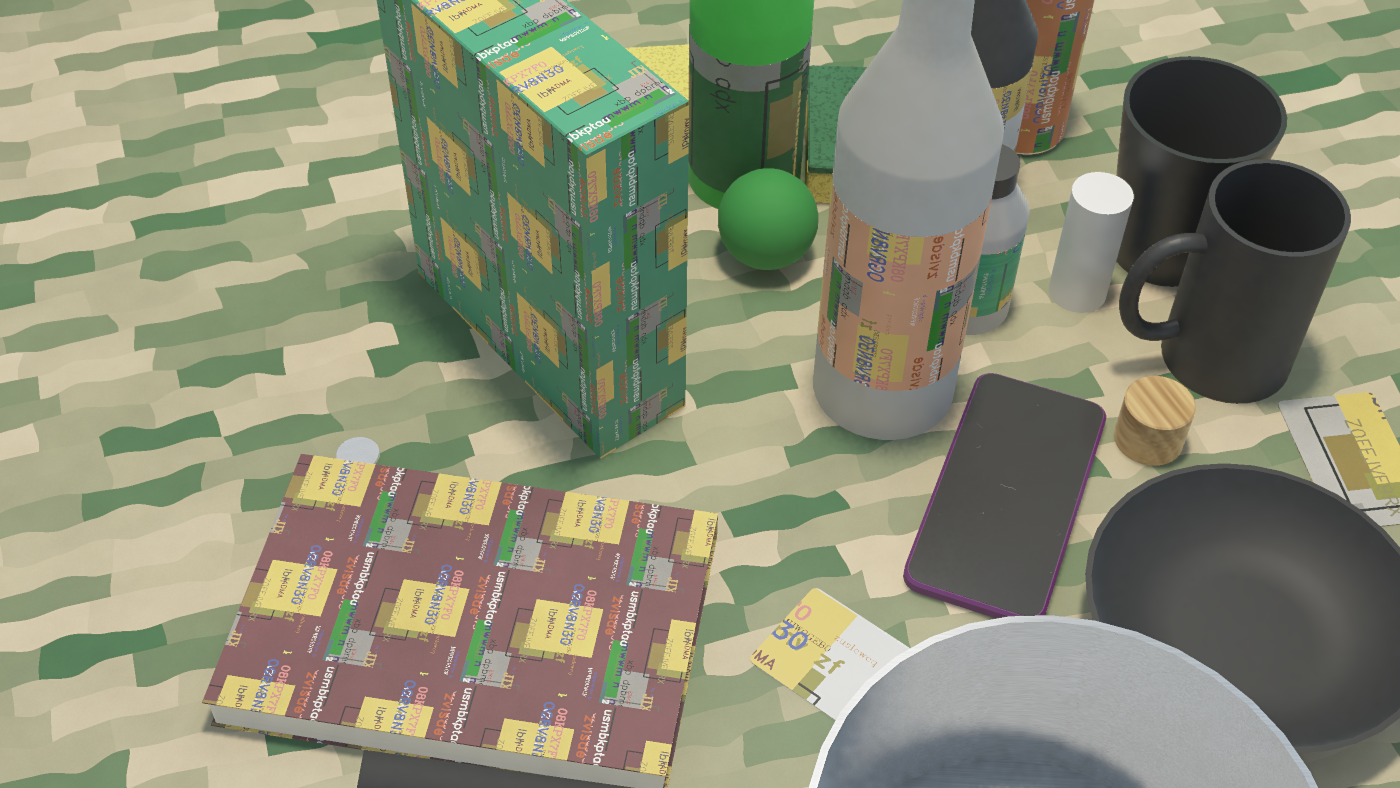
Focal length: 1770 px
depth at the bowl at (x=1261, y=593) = 86.5cm
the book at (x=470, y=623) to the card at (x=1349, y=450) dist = 46.6cm
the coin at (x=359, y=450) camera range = 91.7cm
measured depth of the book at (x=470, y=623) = 82.7cm
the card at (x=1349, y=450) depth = 92.8cm
